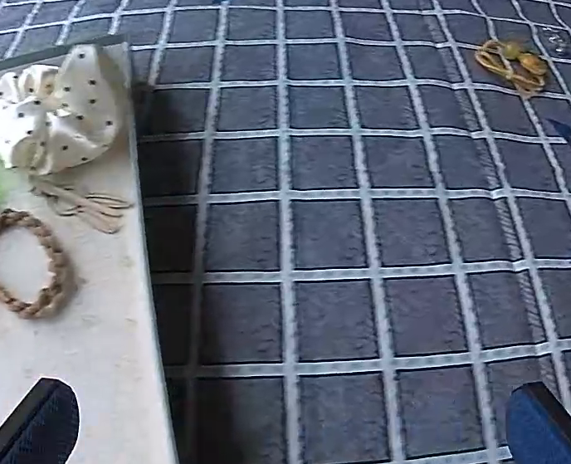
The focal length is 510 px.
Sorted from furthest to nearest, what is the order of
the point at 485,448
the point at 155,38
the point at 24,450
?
the point at 155,38
the point at 485,448
the point at 24,450

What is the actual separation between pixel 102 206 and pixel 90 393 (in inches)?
3.61

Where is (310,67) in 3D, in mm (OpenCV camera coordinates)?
(15, -101, 303)

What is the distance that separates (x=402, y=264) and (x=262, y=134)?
10.2 centimetres

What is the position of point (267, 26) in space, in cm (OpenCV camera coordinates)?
(-1.2, -13.9, 32.8)

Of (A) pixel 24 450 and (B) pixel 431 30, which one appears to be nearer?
(A) pixel 24 450

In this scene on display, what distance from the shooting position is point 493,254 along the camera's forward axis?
0.230 metres

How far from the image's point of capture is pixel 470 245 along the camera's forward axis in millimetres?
233

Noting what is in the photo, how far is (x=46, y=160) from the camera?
9.11 inches

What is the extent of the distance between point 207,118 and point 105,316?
0.126 metres

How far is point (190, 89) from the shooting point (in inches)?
11.45

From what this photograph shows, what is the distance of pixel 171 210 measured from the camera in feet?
0.792

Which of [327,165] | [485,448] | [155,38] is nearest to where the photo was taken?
[485,448]

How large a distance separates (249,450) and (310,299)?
0.227 ft

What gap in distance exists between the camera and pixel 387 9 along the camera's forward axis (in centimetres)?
34.8

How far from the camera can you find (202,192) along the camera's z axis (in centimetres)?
24.7

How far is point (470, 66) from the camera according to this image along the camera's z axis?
309 millimetres

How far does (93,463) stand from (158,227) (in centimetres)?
11.2

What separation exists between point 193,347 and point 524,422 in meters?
0.139

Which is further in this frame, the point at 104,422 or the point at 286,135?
the point at 286,135

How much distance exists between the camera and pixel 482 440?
0.595 ft

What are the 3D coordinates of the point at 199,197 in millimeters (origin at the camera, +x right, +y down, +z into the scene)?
(-42, -17, 246)

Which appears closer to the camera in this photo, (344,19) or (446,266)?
(446,266)
